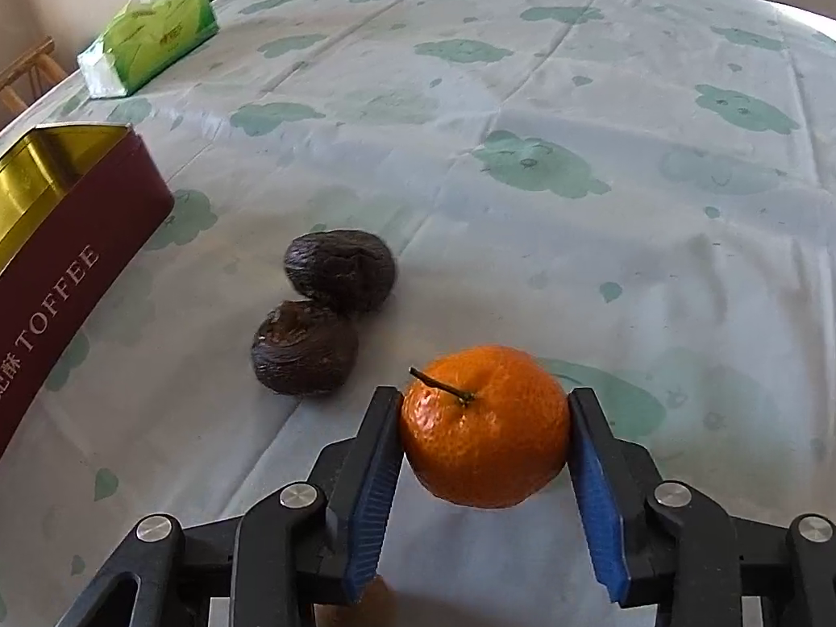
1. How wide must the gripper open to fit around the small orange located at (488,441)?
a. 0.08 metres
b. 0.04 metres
b.
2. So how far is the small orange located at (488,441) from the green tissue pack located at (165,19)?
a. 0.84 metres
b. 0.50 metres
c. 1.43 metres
b.
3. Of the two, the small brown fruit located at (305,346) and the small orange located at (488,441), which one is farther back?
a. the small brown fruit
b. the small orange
a.
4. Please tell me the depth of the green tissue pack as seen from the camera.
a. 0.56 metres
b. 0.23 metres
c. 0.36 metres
c.
